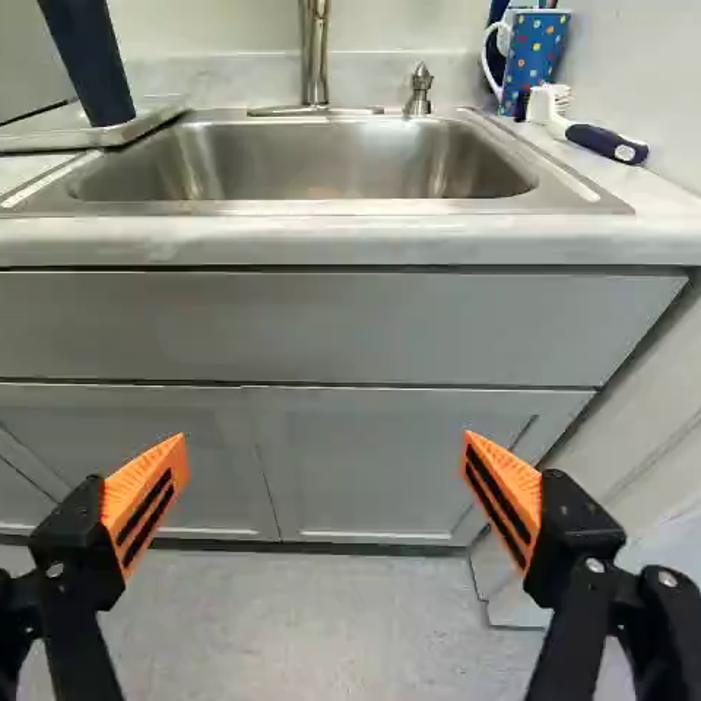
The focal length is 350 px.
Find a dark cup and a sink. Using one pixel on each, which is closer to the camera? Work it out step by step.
Dark cup: at (86, 59), depth: about 46.9 cm
Sink: at (323, 206), depth: about 32.4 cm
Depths: 32.4 < 46.9
Answer: sink
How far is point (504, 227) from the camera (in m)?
0.296
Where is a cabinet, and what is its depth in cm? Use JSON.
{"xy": [234, 329], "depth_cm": 37.9}
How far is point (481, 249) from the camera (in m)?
0.304
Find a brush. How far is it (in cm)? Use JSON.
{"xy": [602, 142], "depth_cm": 42.5}
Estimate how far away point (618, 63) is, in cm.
43.3
